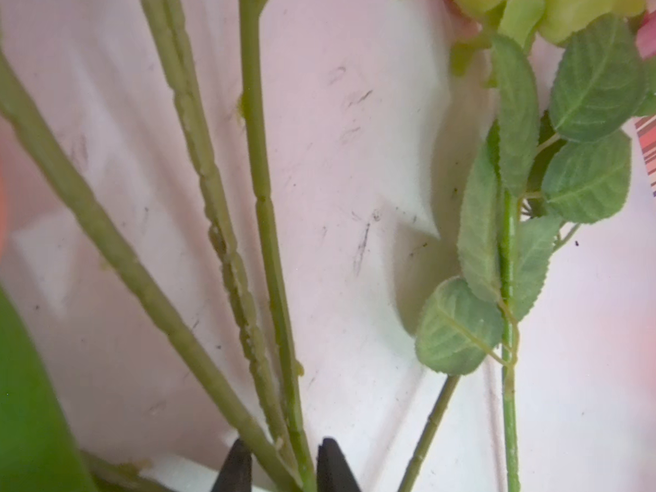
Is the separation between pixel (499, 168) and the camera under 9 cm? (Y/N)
N

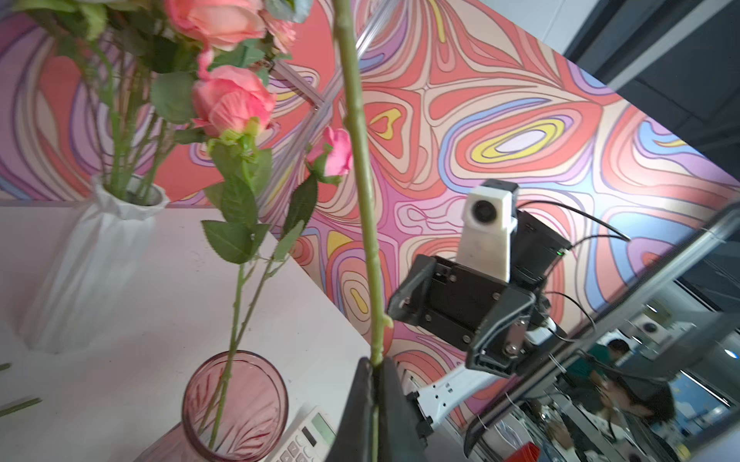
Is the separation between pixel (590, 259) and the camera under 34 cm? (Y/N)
N

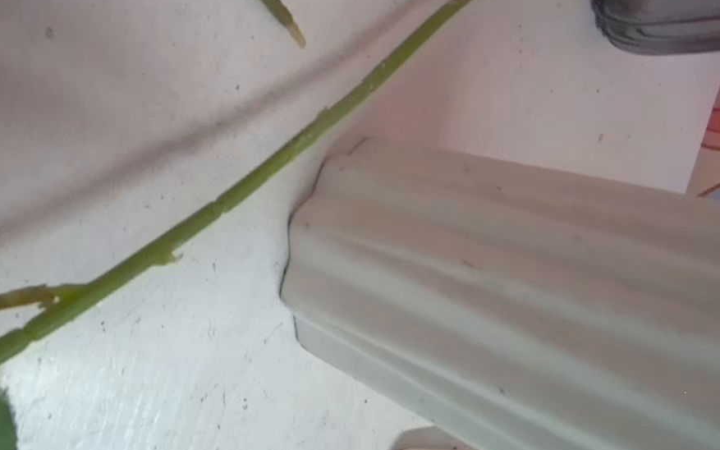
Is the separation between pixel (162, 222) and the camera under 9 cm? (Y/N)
N

